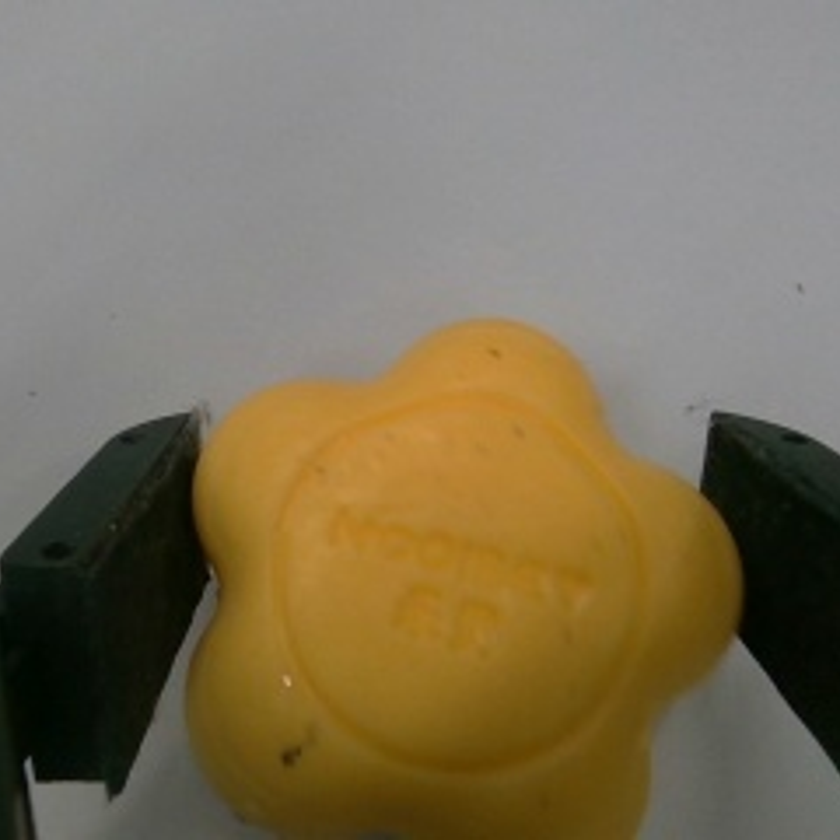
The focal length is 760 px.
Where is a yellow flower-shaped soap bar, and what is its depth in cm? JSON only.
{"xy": [481, 579], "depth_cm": 7.0}
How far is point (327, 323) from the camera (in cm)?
13.2
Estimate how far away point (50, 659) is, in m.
0.067
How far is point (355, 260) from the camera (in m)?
0.136
